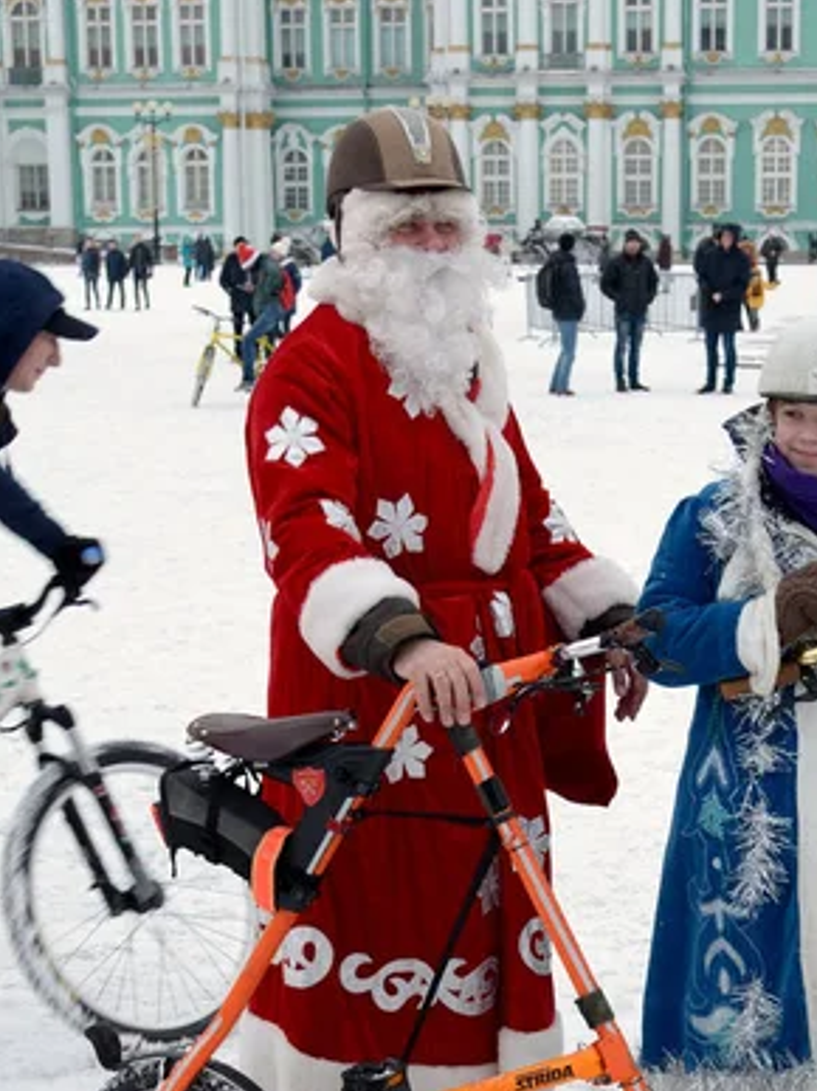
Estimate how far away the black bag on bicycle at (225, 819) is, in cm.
255.7
